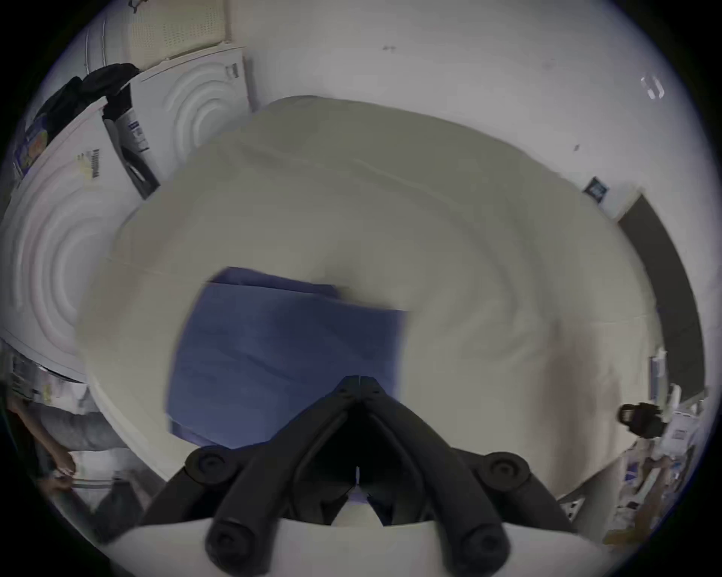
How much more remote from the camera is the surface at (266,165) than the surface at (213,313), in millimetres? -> 138 mm
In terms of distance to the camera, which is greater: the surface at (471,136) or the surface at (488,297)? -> the surface at (471,136)
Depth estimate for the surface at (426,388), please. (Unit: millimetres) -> 207 mm
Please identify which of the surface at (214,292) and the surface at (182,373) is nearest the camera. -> the surface at (182,373)
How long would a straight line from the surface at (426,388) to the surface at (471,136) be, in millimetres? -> 840 mm
